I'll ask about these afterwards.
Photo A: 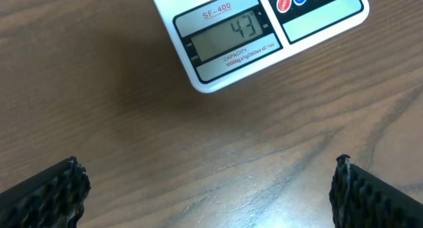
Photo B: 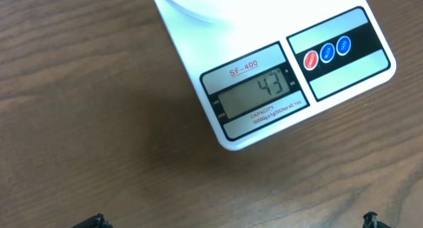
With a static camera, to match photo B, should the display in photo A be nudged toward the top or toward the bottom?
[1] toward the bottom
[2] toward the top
1
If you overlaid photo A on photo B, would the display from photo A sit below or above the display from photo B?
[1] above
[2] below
1
